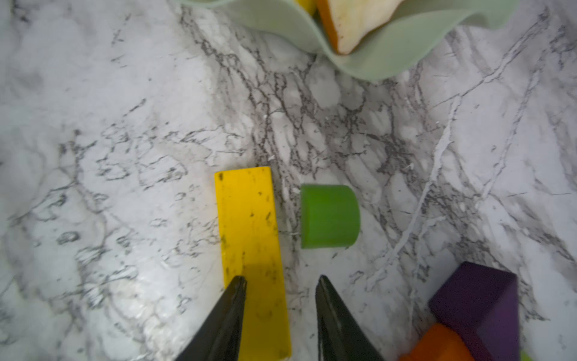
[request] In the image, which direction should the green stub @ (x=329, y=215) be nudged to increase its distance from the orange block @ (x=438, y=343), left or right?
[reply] Left
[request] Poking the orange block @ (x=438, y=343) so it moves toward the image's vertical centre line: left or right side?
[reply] Right
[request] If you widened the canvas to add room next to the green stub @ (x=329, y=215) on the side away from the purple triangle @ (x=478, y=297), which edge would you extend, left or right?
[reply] Left
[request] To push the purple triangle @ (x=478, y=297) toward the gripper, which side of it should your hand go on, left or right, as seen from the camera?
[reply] Right
